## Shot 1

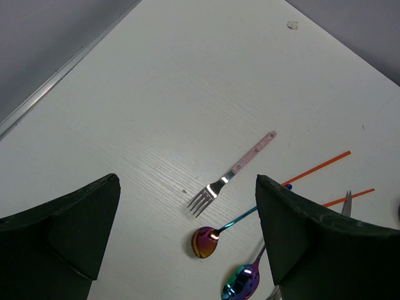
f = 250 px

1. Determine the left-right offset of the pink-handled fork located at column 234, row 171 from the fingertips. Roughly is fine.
7 cm right.
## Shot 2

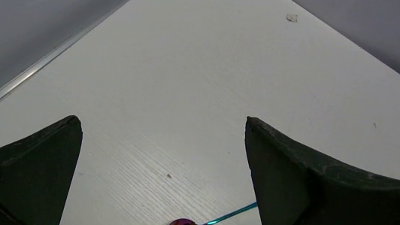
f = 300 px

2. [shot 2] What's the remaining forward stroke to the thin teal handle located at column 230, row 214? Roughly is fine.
4 cm.
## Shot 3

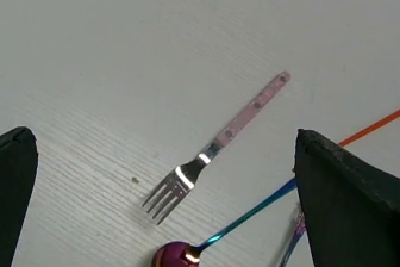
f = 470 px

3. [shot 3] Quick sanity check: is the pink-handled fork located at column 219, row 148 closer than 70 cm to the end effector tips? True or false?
True.
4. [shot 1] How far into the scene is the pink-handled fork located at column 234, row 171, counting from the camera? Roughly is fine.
41 cm.
